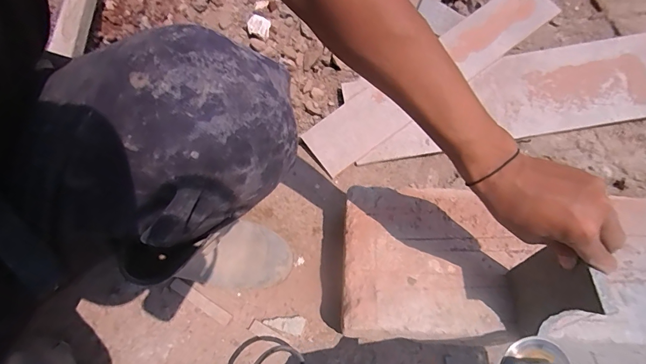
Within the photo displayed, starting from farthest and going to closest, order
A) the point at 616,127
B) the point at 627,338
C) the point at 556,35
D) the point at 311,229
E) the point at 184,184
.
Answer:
1. the point at 556,35
2. the point at 616,127
3. the point at 311,229
4. the point at 627,338
5. the point at 184,184

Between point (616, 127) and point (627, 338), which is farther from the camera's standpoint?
point (616, 127)

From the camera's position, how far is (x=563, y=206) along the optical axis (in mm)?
298

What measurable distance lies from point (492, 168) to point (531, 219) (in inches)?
2.07

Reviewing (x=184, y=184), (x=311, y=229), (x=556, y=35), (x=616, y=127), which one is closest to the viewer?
(x=184, y=184)

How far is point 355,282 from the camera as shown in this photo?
1.571 ft

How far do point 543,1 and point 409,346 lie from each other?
71.2cm

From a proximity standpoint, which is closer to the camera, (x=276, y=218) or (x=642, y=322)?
(x=642, y=322)

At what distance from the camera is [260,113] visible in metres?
0.210

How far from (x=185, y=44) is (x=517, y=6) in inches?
30.82

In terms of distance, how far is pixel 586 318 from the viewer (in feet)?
1.480

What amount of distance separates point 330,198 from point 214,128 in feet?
1.551

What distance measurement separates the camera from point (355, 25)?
0.283m

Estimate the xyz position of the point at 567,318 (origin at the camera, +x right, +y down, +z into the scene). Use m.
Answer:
(0.298, 0.167, 0.451)

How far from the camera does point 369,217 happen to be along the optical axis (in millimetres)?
522

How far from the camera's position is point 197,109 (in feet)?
0.600

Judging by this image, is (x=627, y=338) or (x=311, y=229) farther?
(x=311, y=229)

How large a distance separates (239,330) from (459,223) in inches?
13.81

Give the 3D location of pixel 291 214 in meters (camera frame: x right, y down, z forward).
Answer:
(-0.054, 0.057, 0.641)

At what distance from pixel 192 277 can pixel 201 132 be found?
41.3cm

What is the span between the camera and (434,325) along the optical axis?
0.446 meters

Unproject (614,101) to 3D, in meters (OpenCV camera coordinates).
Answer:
(0.550, -0.151, 0.697)

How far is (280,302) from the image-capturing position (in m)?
0.561
